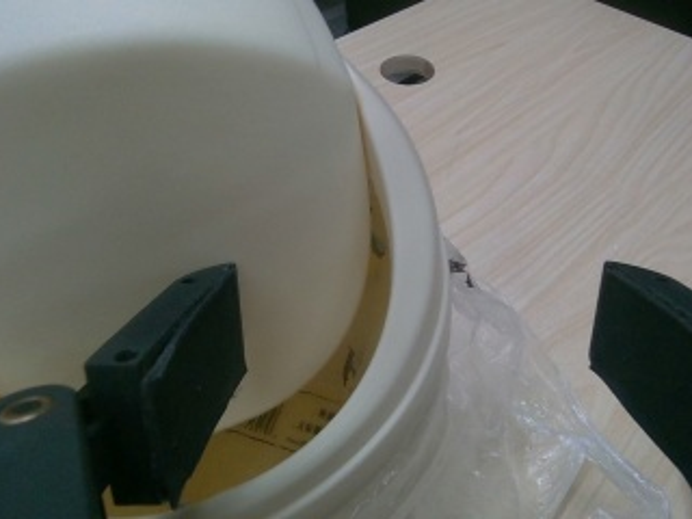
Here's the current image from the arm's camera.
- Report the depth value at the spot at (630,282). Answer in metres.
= 0.082
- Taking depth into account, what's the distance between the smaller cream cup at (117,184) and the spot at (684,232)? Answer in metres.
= 0.337
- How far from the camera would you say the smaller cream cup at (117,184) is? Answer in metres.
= 0.098
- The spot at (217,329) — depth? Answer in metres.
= 0.086
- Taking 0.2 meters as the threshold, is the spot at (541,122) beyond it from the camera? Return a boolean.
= true
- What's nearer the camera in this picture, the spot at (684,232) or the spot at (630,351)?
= spot at (630,351)
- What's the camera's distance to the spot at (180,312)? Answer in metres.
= 0.077
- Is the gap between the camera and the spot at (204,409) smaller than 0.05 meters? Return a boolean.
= false
